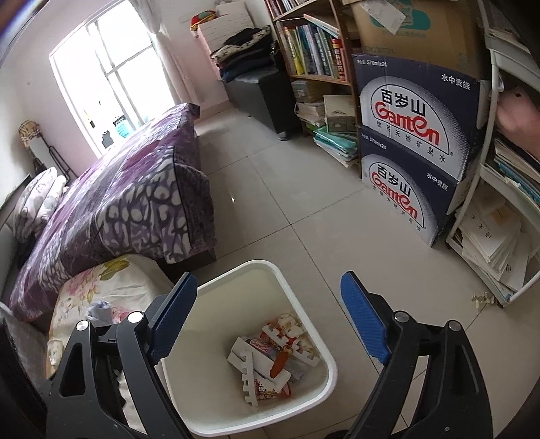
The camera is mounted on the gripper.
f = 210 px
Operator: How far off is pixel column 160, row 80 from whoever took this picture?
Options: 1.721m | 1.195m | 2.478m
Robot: 1.721m
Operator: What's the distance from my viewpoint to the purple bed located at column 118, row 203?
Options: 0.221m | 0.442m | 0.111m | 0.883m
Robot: 0.442m
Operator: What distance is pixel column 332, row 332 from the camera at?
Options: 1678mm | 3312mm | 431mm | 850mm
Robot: 431mm
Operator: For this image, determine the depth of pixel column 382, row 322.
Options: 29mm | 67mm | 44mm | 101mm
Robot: 67mm
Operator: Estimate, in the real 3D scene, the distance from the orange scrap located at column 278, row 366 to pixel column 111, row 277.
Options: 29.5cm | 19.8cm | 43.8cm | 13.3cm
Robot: 43.8cm
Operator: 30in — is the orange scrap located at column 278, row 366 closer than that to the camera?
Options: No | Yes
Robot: Yes
